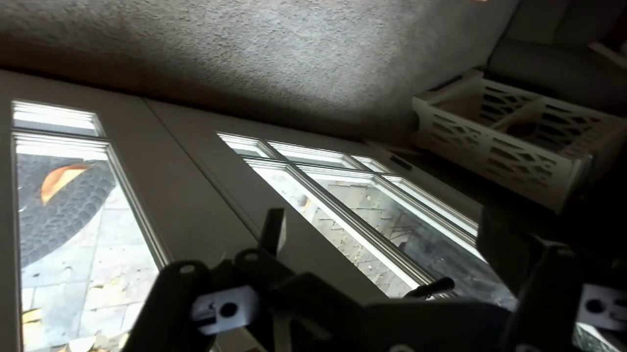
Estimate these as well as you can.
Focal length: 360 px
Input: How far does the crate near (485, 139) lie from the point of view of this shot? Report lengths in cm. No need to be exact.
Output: approx. 158 centimetres
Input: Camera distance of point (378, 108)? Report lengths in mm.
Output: approx. 1583 millimetres
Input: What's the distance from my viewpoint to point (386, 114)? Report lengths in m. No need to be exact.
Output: approx. 1.64 metres
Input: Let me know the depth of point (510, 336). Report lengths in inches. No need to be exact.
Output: approx. 3 inches
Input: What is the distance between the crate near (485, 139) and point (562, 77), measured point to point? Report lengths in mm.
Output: approx. 555 millimetres
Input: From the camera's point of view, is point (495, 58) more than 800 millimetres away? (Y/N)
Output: Y
